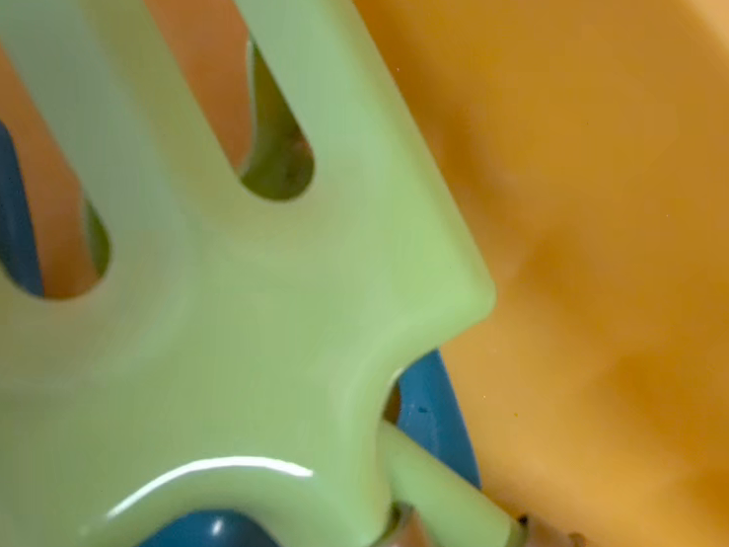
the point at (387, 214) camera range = 0.08 m
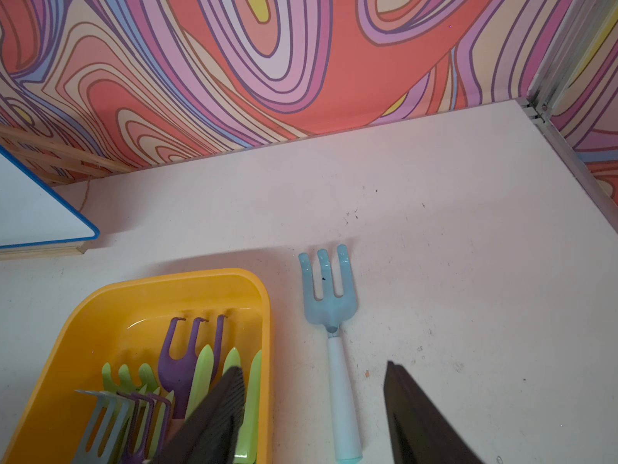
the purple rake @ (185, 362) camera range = 0.31 m
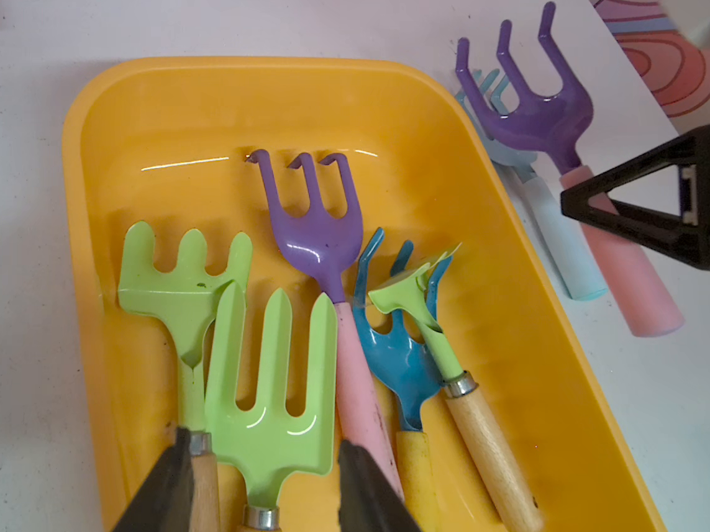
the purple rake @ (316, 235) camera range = 0.27 m
